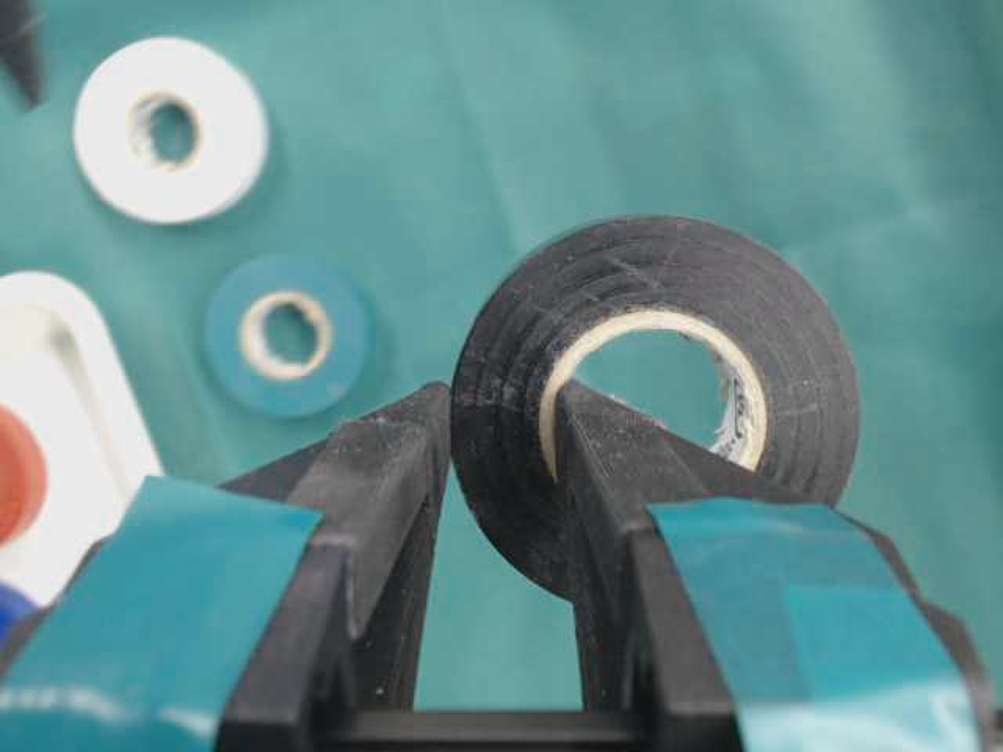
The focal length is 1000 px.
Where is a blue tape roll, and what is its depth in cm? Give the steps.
Position in the image: (304, 274)
Endpoints: (206, 336), (367, 336)
Size in pixels = 367 - 206 = 161 px
Real size ~ 7.2 cm
Depth = focal length * real size / size in pixels = 1000 * 7.2 / 161 = 44.7 cm
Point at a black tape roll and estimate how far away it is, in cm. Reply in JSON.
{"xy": [638, 270], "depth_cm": 15.1}
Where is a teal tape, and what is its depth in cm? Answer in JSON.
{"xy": [834, 665], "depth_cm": 7.4}
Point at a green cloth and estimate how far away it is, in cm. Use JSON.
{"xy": [447, 133], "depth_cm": 44.3}
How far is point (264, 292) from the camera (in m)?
0.438
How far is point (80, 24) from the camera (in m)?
0.448
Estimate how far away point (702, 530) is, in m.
0.091
